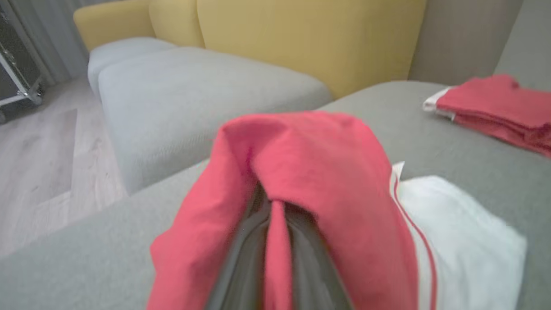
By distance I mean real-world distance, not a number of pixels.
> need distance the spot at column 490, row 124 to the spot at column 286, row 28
Approximately 66.0 cm.
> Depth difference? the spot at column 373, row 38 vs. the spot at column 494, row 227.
Approximately 43.0 cm.
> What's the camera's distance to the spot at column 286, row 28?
Approximately 75.5 cm.
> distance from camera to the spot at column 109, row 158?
Approximately 105.4 cm.
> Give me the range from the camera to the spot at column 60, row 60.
Approximately 247.1 cm.
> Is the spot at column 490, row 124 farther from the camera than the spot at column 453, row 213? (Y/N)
Y.
